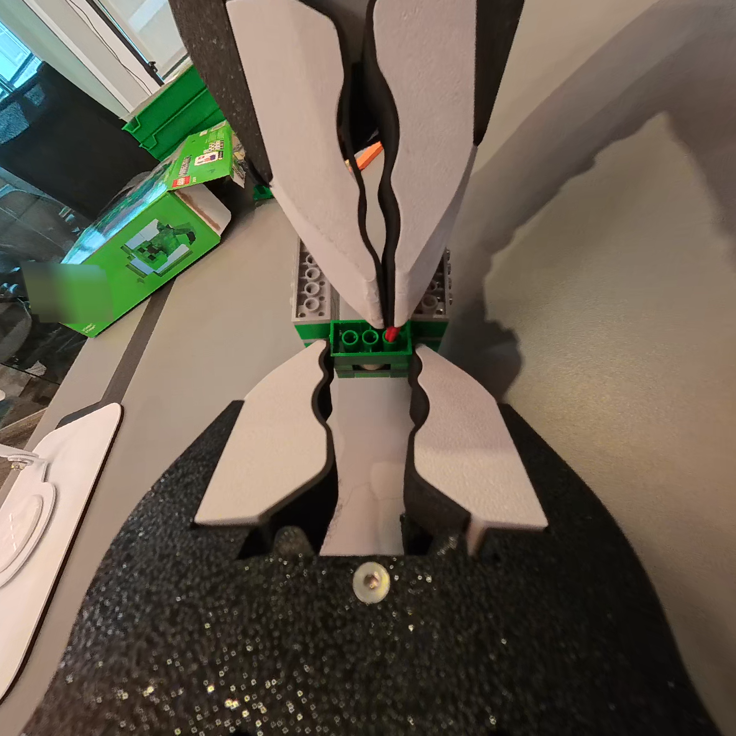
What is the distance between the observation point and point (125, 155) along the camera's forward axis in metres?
1.129

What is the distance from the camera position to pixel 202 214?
386 millimetres

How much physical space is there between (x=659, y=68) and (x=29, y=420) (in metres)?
3.561

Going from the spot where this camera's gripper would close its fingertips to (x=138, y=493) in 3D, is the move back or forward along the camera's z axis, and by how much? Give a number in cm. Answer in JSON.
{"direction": "forward", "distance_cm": 9.3}

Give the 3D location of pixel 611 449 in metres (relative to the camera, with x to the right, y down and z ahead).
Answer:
(0.092, 0.031, 0.117)

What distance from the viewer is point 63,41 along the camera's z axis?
2725mm

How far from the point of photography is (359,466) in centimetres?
16.3

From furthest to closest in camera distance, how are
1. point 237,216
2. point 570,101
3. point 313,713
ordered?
point 237,216 → point 570,101 → point 313,713

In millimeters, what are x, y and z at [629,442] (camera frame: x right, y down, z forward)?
(98, 28, 116)

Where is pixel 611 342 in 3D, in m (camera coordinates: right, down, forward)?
(0.106, -0.011, 0.135)

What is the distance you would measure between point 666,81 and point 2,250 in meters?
4.098

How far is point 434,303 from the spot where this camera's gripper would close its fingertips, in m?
0.037

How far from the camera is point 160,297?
42.2 centimetres

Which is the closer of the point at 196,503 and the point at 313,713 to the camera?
the point at 313,713

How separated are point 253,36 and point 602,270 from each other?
16.7 centimetres

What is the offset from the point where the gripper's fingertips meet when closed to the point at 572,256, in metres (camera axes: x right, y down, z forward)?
(0.109, -0.050, 0.020)

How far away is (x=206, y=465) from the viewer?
0.073 meters

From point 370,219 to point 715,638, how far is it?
29.3cm

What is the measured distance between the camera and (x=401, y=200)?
0.289 ft

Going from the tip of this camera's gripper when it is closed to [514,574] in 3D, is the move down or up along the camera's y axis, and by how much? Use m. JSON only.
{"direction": "down", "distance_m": 0.043}

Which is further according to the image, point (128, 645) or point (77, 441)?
point (77, 441)

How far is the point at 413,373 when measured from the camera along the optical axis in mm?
114

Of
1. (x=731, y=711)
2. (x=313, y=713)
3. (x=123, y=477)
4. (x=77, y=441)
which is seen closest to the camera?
(x=313, y=713)

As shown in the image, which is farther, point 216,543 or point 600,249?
point 600,249

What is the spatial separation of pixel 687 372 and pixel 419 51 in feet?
0.465

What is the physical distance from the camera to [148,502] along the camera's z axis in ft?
0.214

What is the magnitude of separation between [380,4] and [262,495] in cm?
12.0
